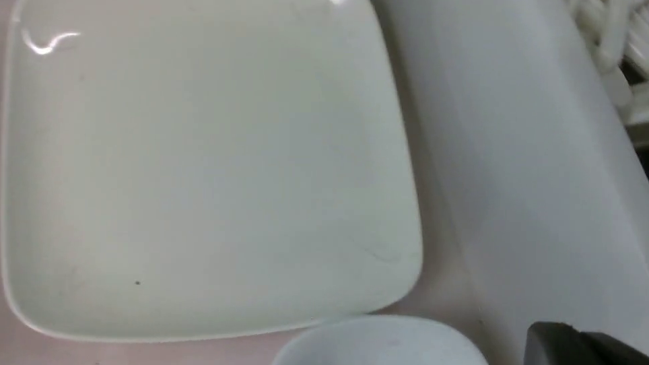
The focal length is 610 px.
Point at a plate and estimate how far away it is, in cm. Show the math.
Position in the image: (210, 205)
Endpoints: (2, 160), (409, 157)
Size in the image = √((409 - 2)² + (160 - 157)²) = 407 px
Physical size ≈ 24.0 cm
Depth = focal length · physical size / size in the image = 610 · 24.0 / 407 = 36.0 cm
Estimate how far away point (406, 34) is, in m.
0.410
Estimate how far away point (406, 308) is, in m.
0.372
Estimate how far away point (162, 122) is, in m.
0.380
